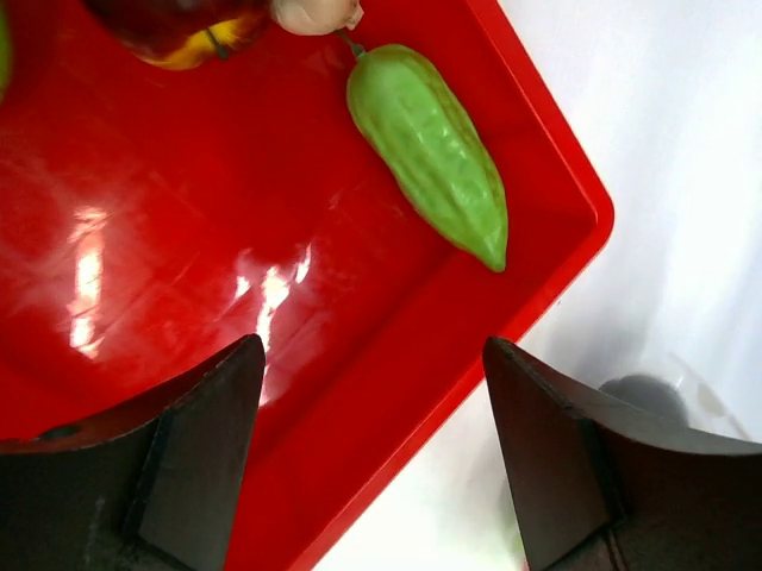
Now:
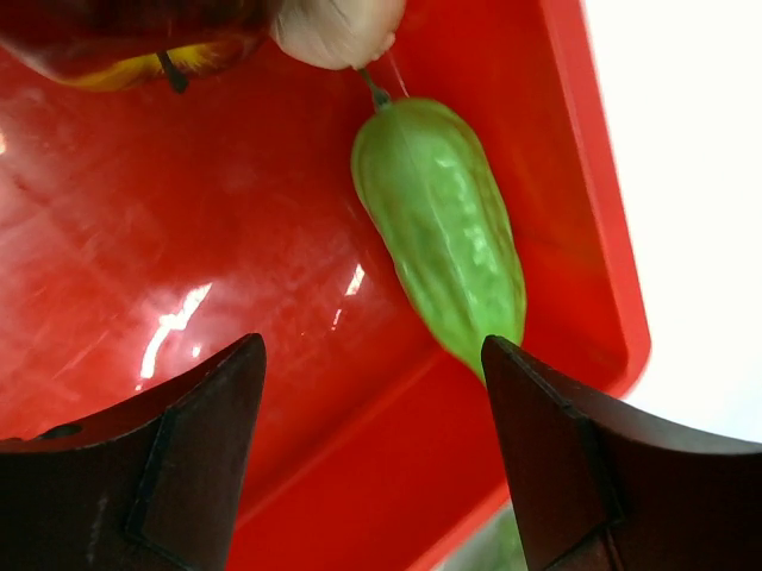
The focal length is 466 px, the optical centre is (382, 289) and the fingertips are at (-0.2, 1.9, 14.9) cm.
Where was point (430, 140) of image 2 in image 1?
[395, 69]
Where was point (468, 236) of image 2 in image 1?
[437, 132]
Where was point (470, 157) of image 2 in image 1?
[426, 75]
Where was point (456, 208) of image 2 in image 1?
[422, 111]
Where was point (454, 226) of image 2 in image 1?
[423, 125]
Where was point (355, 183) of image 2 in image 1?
[351, 113]
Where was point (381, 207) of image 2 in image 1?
[371, 124]
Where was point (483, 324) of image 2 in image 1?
[468, 206]
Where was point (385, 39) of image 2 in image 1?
[354, 8]
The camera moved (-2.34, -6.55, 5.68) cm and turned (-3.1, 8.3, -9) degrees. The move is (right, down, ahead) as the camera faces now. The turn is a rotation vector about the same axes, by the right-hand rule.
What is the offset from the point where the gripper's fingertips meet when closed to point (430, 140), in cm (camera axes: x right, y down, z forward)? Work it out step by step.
Same point in image 1: (395, 69)
Lens distortion: small
With the camera's turn undone = (395, 69) rotated by (3.1, -8.3, 9) degrees = (364, 37)
Parallax in y = 37 - 140 = -103 px
Pixels from centre = 37 - 289 = -252 px
Depth = (focal length * move down - pixels from centre * move ahead) / parallax = (466 * (-6.55) - (-252) * 5.68) / (-103) = (-3052.3 - (-1431.36)) / (-103) = -1620.94 / (-103) = 15.7 cm
Right of the camera = (x - centre x) * depth / focal length = (430 - 382) * 15.7 / 466 = 1.6 cm
Down from the camera = (y - centre y) * depth / focal length = (140 - 289) * 15.7 / 466 = -5.0 cm
From the fingertips = (right, down, depth) - fingertips = (1.6, -5.0, 15.7) - (-0.2, 1.9, 14.9) = (1.8, -6.9, 0.8) cm
If I closed now, would that point be between the fingertips? no
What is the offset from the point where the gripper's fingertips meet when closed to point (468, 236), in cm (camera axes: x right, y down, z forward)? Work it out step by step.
Same point in image 1: (437, 132)
Lens distortion: small
With the camera's turn undone = (437, 132) rotated by (3.1, -8.3, 9) degrees = (396, 111)
Parallax in y = 111 - 236 = -125 px
Pixels from centre = 111 - 289 = -178 px
Depth = (focal length * move down - pixels from centre * move ahead) / parallax = (466 * (-6.55) - (-178) * 5.68) / (-125) = (-3052.3 - (-1011.04)) / (-125) = -2041.26 / (-125) = 16.3 cm
Right of the camera = (x - centre x) * depth / focal length = (468 - 382) * 16.3 / 466 = 3.0 cm
Down from the camera = (y - centre y) * depth / focal length = (236 - 289) * 16.3 / 466 = -1.9 cm
From the fingertips = (right, down, depth) - fingertips = (3.0, -1.9, 16.3) - (-0.2, 1.9, 14.9) = (3.2, -3.8, 1.4) cm
If I closed now, would that point be between the fingertips? no
